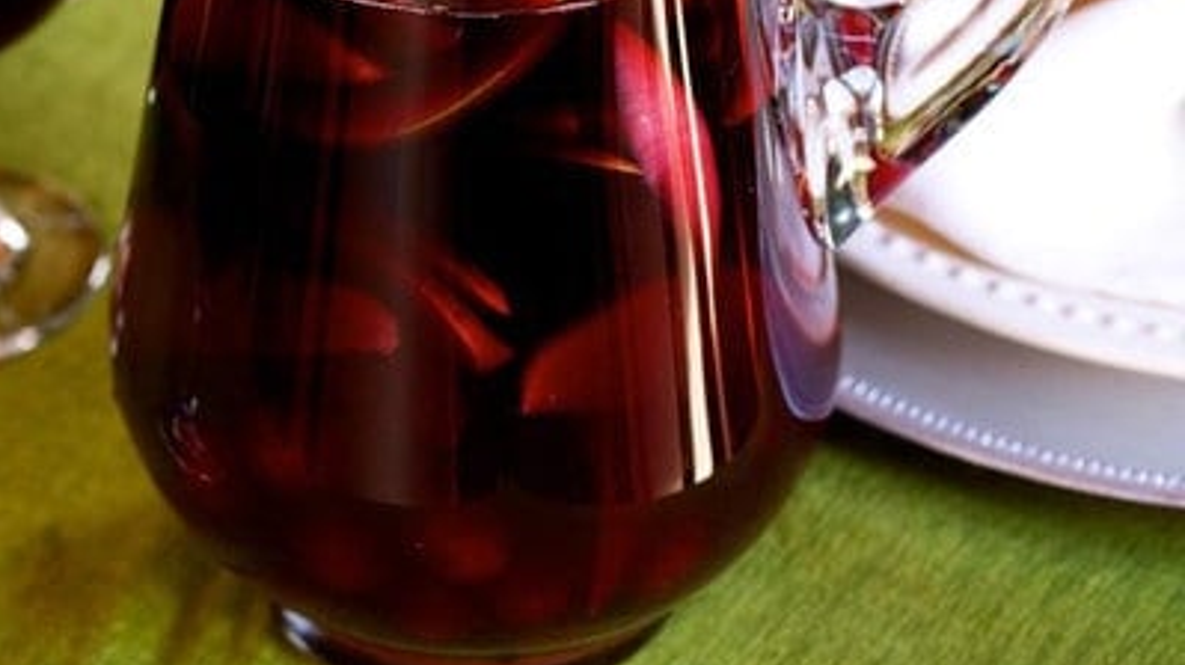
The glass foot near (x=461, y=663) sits 87 centimetres from the camera.
